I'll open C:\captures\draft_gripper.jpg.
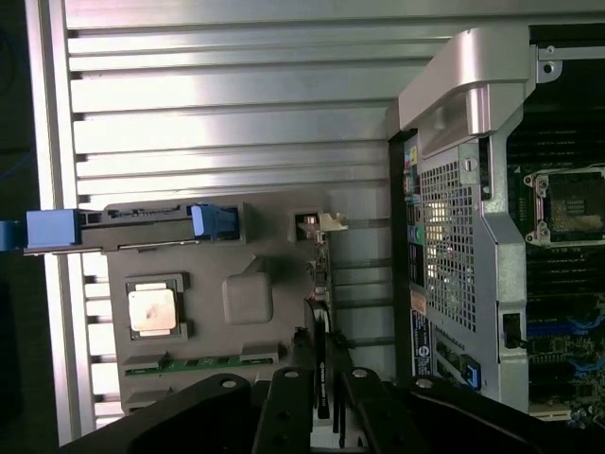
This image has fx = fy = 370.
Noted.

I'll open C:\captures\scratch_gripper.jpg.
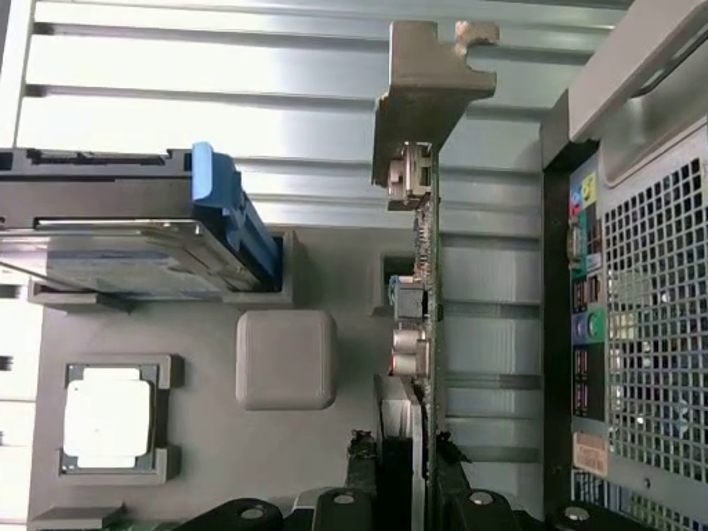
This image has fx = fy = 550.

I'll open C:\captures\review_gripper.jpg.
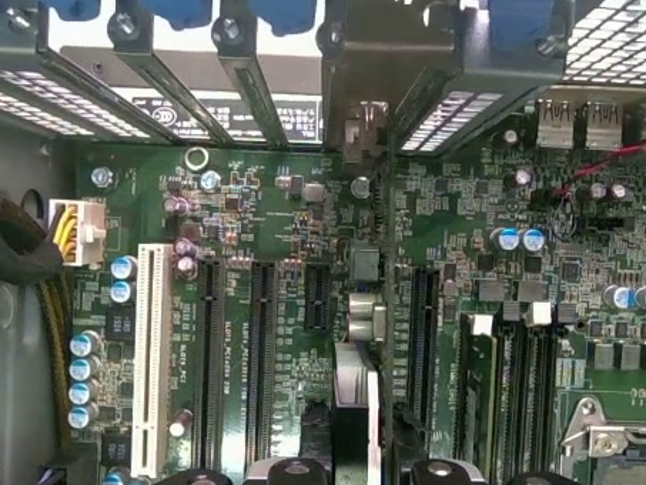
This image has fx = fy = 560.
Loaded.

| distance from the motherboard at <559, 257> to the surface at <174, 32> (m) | 0.169 |
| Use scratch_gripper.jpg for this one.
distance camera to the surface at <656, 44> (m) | 0.190 |
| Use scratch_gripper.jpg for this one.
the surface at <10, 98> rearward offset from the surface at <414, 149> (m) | 0.187 |
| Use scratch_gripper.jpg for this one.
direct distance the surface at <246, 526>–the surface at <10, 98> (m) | 0.334 |
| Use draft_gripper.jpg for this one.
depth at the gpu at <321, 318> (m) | 0.289 |
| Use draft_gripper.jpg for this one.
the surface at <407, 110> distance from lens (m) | 0.292 |
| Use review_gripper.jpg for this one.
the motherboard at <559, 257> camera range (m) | 0.217 |
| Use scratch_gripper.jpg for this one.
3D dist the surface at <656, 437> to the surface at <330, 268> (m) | 0.180 |
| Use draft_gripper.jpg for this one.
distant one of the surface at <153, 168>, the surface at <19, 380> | surface at <19, 380> |
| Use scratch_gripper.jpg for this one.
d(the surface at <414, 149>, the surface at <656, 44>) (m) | 0.112 |
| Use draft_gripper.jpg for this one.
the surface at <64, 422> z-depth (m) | 0.364 |
